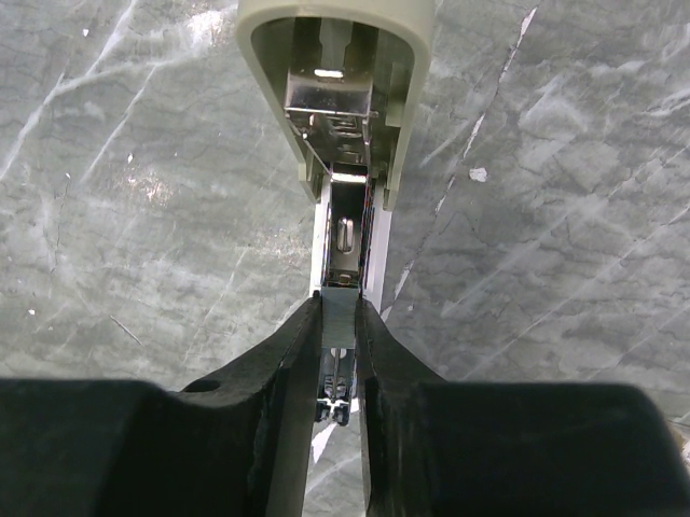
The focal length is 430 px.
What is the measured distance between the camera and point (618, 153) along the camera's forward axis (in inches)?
6.34

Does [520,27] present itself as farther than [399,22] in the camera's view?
Yes

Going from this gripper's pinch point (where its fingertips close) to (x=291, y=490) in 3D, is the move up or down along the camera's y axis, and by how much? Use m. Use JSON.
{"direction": "down", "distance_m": 0.027}

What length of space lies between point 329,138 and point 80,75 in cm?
14.2

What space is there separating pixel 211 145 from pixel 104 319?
96mm

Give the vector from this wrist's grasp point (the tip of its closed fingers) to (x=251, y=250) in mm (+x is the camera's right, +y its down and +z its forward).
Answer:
(-38, -21, 31)

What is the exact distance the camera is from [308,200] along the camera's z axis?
17.4 centimetres

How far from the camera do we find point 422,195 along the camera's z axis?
170 mm

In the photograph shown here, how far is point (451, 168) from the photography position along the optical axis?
167mm

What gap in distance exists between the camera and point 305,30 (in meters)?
0.06

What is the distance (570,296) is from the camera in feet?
0.57

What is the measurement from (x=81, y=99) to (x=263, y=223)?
90mm

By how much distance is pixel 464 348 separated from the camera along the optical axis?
0.18 metres

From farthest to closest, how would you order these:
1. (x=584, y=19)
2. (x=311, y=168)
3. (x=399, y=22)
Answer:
(x=584, y=19)
(x=311, y=168)
(x=399, y=22)

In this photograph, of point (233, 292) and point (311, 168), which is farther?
point (233, 292)

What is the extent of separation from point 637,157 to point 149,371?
0.23 m

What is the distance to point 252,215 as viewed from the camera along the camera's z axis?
0.18 meters

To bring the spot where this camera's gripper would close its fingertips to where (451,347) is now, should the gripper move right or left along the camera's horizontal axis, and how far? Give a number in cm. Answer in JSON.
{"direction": "right", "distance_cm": 4.8}

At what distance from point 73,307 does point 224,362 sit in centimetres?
7.4

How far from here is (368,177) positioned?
12.4 centimetres

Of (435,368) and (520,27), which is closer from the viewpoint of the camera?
(520,27)

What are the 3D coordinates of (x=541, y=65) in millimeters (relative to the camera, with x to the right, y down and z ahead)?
(70, -71, 156)

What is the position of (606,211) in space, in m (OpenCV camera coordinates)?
(0.100, -0.018, 0.166)

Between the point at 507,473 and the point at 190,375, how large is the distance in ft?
0.63

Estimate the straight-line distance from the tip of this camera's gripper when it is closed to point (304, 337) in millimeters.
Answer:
45

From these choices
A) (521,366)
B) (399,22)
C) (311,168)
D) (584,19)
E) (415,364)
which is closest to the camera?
(399,22)

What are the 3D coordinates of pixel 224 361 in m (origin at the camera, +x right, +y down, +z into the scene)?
(-0.059, 0.048, 0.194)
